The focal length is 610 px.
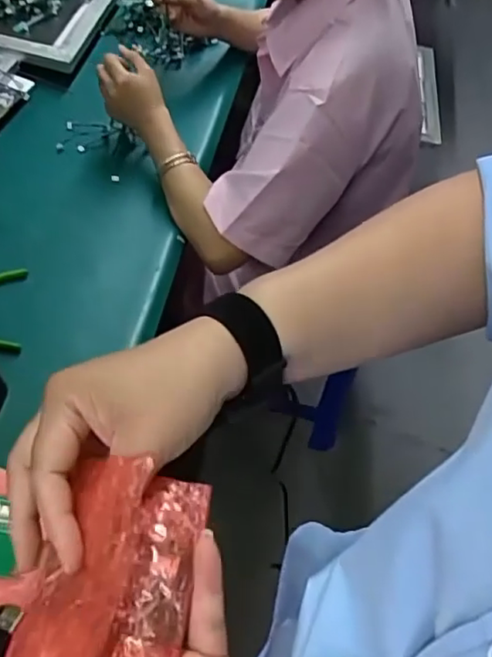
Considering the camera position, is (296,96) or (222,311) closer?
(222,311)

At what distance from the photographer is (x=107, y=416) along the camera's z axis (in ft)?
0.948

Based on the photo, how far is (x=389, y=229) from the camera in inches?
14.21

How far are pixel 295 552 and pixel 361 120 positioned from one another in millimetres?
504

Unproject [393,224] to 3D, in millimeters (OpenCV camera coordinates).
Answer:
(85, -61, 363)

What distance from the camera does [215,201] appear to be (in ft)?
2.424

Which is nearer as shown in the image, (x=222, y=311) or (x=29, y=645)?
(x=29, y=645)

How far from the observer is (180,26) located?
92.5 cm

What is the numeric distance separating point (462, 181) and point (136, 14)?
2.647ft

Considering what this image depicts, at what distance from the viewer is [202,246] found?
748mm

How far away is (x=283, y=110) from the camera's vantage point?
2.315 ft

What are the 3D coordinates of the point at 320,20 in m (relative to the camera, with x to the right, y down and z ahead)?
(0.088, -0.365, 0.724)

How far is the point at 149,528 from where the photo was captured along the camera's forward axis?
11.60 inches

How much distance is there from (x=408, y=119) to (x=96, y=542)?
67.3 cm

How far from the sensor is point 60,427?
28.2 centimetres

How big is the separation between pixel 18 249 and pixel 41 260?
0.033 metres

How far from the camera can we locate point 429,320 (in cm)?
36.8

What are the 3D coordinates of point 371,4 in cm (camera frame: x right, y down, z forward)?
(14.8, -38.7, 73.3)

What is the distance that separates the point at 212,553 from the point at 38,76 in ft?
2.657

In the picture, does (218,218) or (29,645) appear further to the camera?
(218,218)

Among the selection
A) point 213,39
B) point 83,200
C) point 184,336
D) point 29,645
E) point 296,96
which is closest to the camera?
point 29,645

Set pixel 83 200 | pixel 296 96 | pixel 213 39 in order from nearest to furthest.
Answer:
1. pixel 296 96
2. pixel 83 200
3. pixel 213 39

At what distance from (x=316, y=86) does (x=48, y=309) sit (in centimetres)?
39.9
